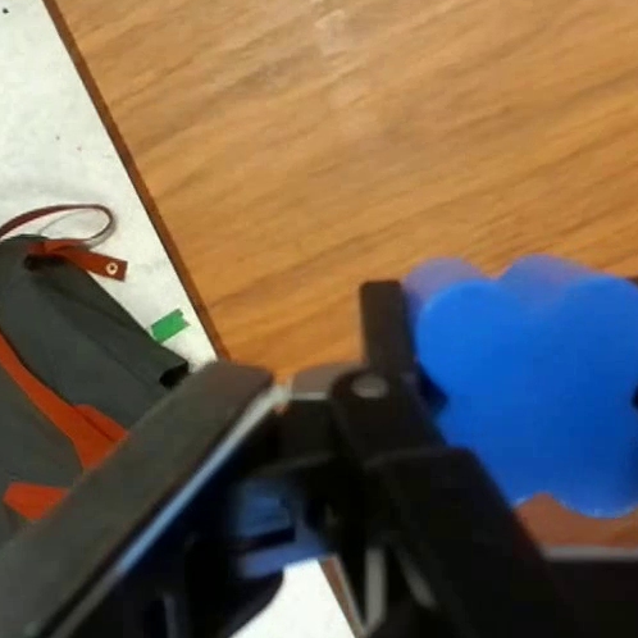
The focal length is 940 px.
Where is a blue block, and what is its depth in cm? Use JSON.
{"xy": [538, 340], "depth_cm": 14.0}
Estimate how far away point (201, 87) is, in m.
0.279
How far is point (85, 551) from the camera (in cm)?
9.3
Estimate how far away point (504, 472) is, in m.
0.140
